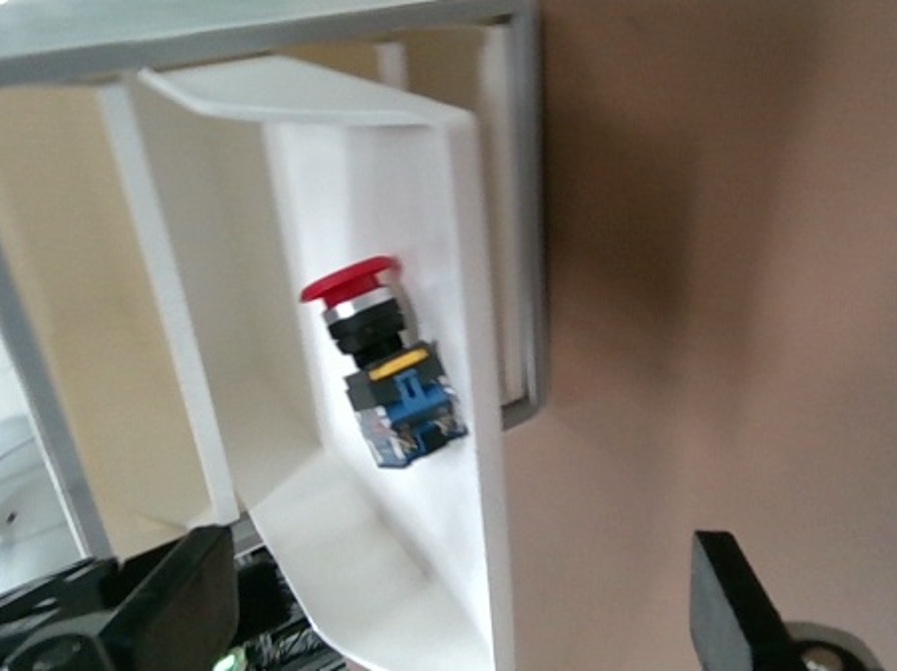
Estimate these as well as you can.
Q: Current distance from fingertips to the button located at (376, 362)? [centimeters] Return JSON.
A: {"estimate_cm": 13.3}
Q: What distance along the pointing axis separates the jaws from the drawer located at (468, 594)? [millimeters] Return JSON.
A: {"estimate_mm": 183}
